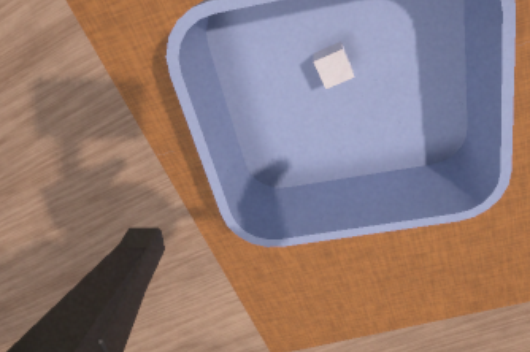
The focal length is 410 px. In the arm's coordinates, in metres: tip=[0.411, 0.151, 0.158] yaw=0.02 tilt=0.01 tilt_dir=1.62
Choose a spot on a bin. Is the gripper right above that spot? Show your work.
Bin: pixel (364, 129)
Where the gripper would land: (331, 67)
Offset right in the image ~ 0.027 m
Offset up in the image ~ -0.055 m
Image right, in the arm's axes = (cos(yaw), sin(yaw)) = (cos(0.02), sin(0.02)) = (1.000, 0.020)
Image up, in the arm's axes = (-sin(yaw), cos(yaw)) = (-0.020, 1.000)
Move = offset right * image right + offset up * image up = 0.027 * (1.000, 0.020) + (-0.055) * (-0.020, 1.000) = (0.028, -0.054) m
New position = tip + move = (0.411, 0.151) + (0.028, -0.054) = (0.439, 0.097) m
Distance to move = sqrt(0.028**2 + (-0.054)**2) = 0.061 m
Lined up (within 0.02 m)? 0.061 >= 0.02, so no
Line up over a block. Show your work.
Block: pixel (334, 65)
Where the gripper would land: (331, 67)
Offset right in the image ~ 0.002 m
Offset up in the image ~ 0.001 m
Image right, in the arm's axes = (cos(yaw), sin(yaw)) = (cos(0.02), sin(0.02)) = (1.000, 0.020)
Image up, in the arm's axes = (-sin(yaw), cos(yaw)) = (-0.020, 1.000)
Move = offset right * image right + offset up * image up = 0.002 * (1.000, 0.020) + 0.001 * (-0.020, 1.000) = (0.002, 0.001) m
New position = tip + move = (0.411, 0.151) + (0.002, 0.001) = (0.413, 0.152) m
Distance to move = sqrt(0.002**2 + 0.001**2) = 0.002 m
Lined up to begin with (within 0.02 m)? 0.002 < 0.02, so yes
